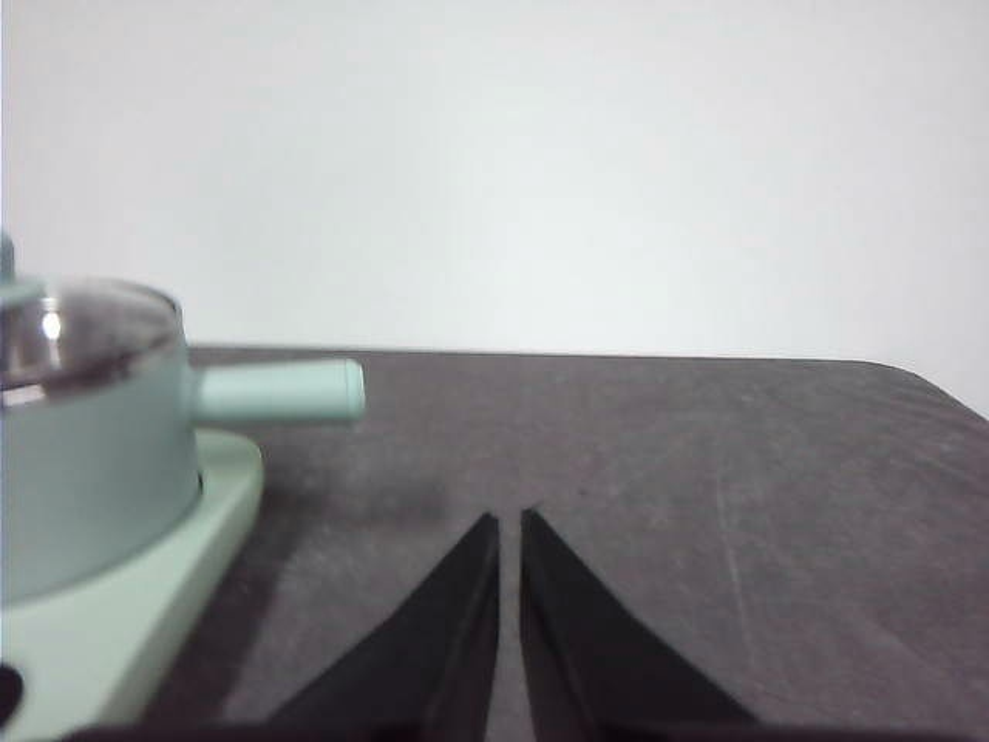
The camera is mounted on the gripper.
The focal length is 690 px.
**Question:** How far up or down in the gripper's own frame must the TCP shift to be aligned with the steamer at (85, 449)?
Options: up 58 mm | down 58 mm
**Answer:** down 58 mm

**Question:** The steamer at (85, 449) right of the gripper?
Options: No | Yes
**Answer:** No

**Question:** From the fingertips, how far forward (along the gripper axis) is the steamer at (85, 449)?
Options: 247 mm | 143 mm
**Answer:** 143 mm

